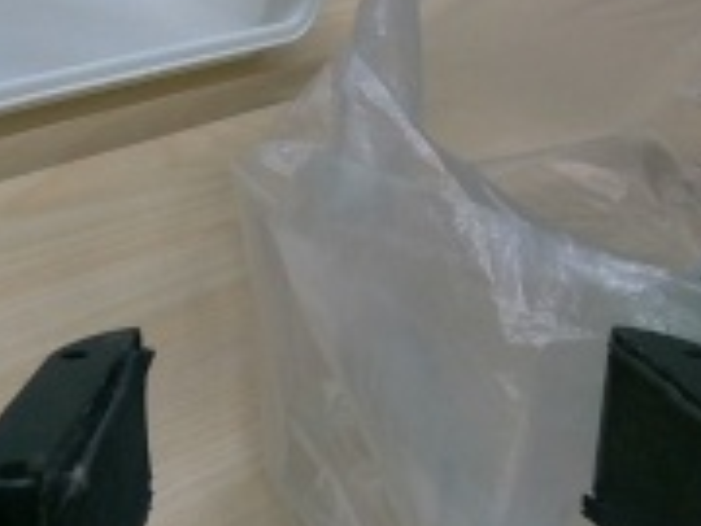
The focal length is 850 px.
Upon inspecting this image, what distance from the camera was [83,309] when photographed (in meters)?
0.228

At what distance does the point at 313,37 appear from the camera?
0.358 metres

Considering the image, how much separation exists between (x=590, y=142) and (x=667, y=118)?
30 millimetres

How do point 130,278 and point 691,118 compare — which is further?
point 691,118

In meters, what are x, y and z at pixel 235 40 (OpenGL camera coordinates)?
(-0.040, 0.075, -0.294)

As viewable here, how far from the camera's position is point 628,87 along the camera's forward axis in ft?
1.114

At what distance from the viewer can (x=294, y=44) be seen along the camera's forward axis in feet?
1.147

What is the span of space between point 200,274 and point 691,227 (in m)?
0.185

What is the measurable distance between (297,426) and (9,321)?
3.29 inches

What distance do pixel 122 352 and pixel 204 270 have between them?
158 millimetres

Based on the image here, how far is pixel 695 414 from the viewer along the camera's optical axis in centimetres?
8.4

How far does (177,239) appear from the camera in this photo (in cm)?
25.6

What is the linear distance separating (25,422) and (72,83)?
201 millimetres

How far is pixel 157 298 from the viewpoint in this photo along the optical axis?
0.238 meters

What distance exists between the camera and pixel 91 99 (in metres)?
0.293

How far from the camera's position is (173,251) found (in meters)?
0.252

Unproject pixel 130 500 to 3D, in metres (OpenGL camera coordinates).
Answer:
(-0.024, -0.026, -0.090)

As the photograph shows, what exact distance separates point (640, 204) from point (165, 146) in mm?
176

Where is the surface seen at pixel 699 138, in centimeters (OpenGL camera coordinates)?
(13.6, 4.8, -34.2)
